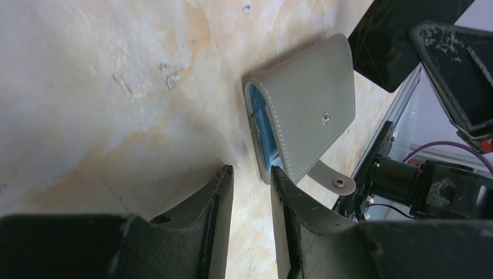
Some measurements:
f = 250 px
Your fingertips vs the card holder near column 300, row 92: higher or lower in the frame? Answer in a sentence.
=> In the frame, the fingertips appear lower than the card holder near column 300, row 92.
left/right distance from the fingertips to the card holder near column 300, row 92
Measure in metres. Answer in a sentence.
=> The arm's lateral step to align the jaws with the card holder near column 300, row 92 is 0.030 metres to the right.
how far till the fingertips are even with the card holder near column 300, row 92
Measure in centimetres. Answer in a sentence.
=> Projected onto the approach axis, the distance from the fingertips to the card holder near column 300, row 92 comes to 3.9 centimetres.
